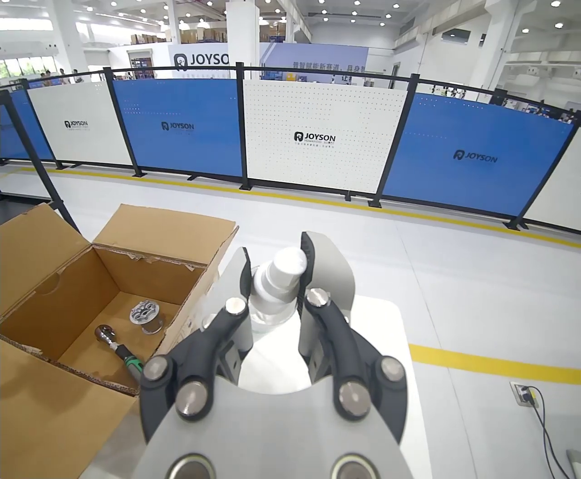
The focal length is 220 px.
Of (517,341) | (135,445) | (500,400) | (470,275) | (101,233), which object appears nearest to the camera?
(135,445)

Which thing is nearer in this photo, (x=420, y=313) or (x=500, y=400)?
(x=500, y=400)

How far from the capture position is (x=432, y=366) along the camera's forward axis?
1.036 metres

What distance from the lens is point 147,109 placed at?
2.124 meters

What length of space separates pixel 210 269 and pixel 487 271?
208.5 centimetres

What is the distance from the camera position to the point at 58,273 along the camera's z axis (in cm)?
40.2

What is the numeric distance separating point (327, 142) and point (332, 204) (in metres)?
0.617

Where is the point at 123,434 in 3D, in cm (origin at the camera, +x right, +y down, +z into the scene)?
(-26.1, 31.2, 33.6)

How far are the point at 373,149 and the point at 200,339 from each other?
7.705 ft

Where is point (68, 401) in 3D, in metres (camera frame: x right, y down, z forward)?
(-0.249, 0.183, 0.233)

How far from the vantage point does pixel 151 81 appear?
1965 millimetres

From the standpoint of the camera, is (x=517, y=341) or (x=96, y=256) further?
(x=517, y=341)

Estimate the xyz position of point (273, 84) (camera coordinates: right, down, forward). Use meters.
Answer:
(-0.097, -1.397, 1.876)

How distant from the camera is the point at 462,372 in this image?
3.346ft

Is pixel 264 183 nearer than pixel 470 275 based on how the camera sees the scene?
No

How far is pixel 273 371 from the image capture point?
1.395 feet

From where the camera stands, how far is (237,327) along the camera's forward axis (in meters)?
0.079

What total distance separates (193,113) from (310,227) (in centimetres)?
159.7

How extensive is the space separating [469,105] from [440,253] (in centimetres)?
127.4

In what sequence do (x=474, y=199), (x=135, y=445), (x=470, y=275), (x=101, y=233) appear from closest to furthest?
1. (x=135, y=445)
2. (x=101, y=233)
3. (x=470, y=275)
4. (x=474, y=199)

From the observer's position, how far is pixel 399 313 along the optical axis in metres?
0.534

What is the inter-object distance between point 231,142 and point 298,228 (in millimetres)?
1148

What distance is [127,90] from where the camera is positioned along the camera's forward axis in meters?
2.040
